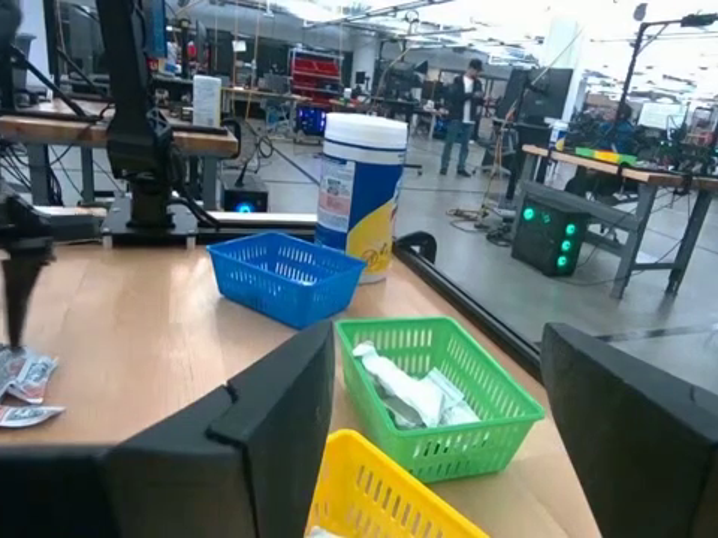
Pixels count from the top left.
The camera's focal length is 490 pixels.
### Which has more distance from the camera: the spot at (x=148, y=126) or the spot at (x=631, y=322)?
spot at (x=631, y=322)

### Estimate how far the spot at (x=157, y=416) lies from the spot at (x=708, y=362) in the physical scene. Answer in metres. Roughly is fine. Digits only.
2.5

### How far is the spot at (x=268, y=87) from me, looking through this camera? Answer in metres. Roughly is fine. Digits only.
3.9

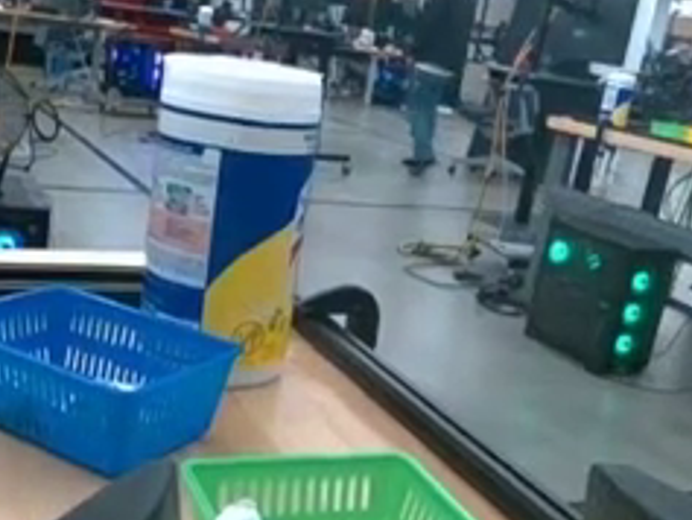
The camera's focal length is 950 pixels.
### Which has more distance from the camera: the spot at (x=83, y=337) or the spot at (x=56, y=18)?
spot at (x=56, y=18)

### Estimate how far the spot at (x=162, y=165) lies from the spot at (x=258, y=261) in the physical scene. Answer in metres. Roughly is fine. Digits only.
0.1

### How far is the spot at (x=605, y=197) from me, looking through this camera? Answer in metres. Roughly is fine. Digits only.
3.3

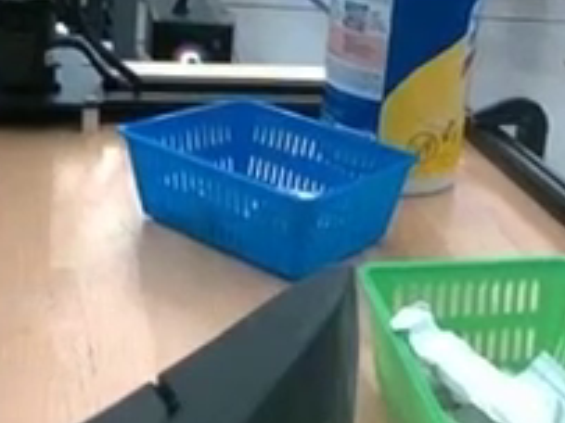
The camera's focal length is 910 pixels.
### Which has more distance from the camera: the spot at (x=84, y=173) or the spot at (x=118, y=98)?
spot at (x=118, y=98)

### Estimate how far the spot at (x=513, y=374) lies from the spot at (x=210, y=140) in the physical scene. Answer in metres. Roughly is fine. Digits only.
0.3

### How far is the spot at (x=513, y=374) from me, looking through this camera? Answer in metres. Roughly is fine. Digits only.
0.4

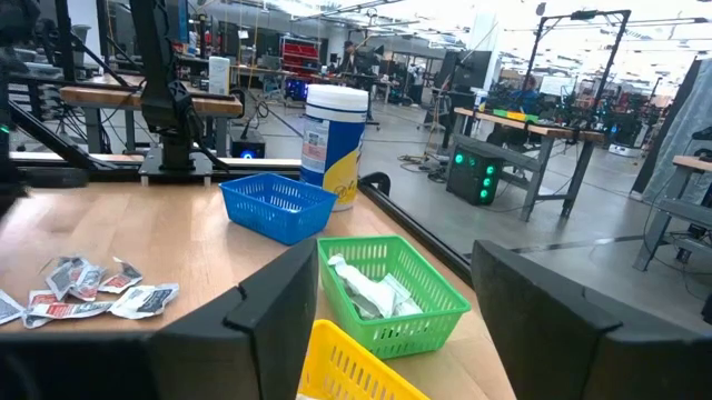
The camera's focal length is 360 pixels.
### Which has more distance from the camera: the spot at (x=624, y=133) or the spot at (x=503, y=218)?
spot at (x=624, y=133)

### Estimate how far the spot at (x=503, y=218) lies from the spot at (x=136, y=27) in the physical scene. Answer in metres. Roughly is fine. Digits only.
2.8

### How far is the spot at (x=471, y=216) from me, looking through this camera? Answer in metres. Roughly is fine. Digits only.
2.8

